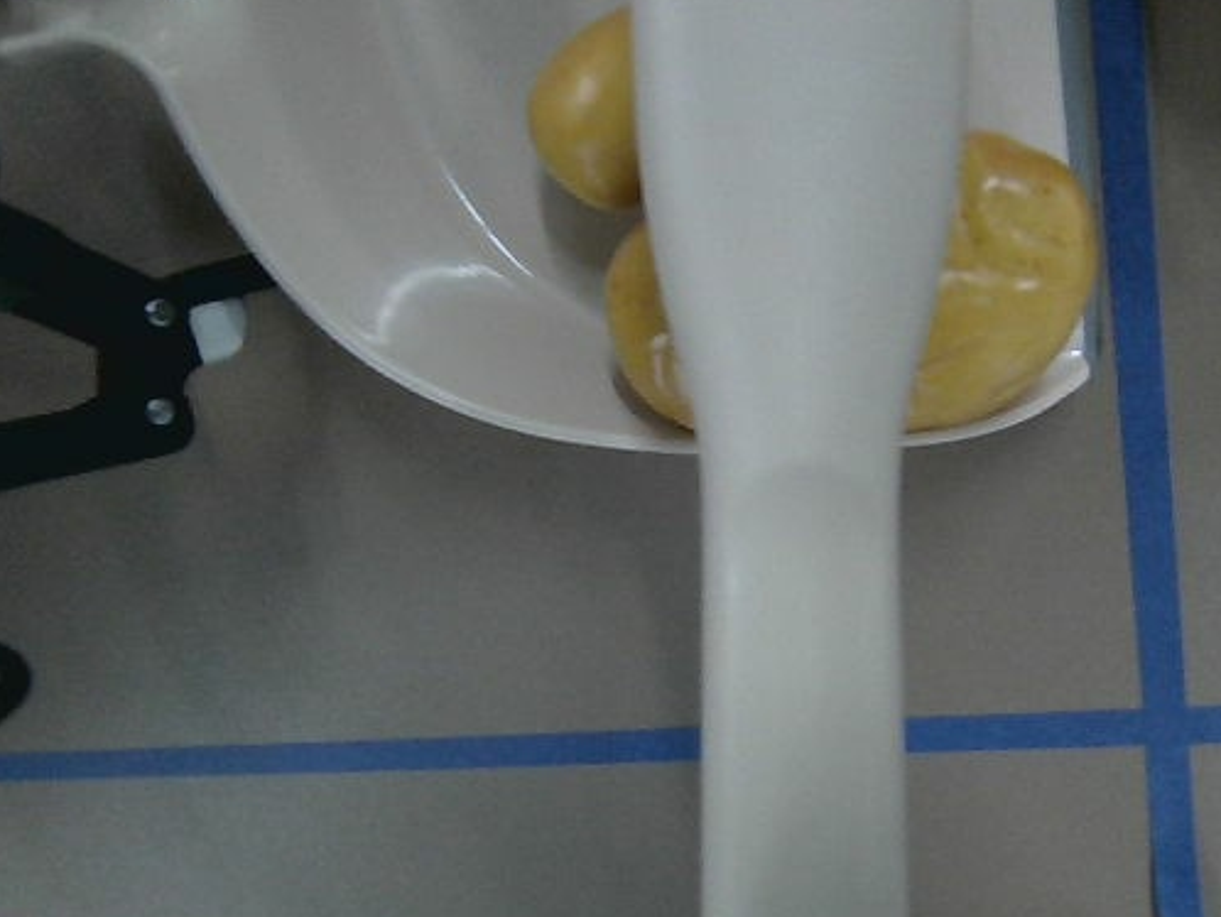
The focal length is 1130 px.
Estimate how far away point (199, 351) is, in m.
0.223
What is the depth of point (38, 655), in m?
0.345
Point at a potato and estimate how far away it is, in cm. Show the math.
Location: (582, 96)
Edges: (577, 35), (587, 202)
Apparent size = √((587 − 577)² + (202 − 35)²) = 167 px
Physical size ≈ 3.2 cm
Depth = focal length × physical size / apparent size = 1130 × 3.2 / 167 = 21.7 cm
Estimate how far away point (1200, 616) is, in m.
0.261
